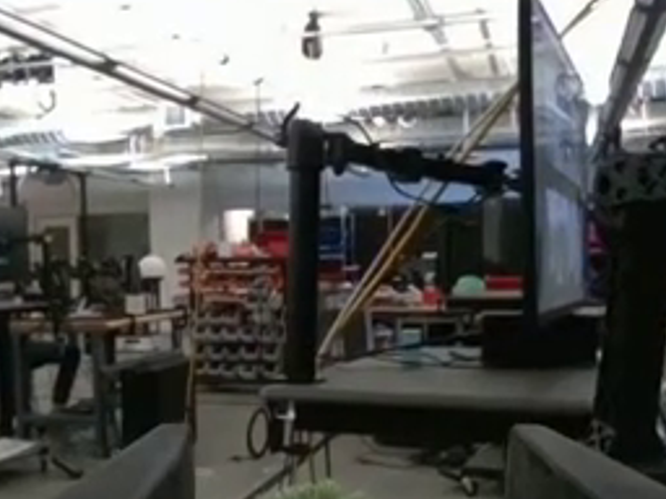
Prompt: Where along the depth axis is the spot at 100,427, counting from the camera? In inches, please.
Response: The spot at 100,427 lies at roughly 176.2 inches from the camera.

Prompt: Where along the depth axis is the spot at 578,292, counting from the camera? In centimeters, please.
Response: The spot at 578,292 appears at a camera distance of 129.9 centimeters.

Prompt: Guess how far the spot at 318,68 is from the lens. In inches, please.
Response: The spot at 318,68 appears at a camera distance of 213.5 inches.

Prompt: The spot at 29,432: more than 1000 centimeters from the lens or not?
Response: nope

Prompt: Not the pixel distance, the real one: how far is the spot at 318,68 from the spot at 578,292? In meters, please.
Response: Measured point to point, the spot at 318,68 and the spot at 578,292 are 4.321 meters apart.

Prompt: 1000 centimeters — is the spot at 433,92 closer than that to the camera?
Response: yep

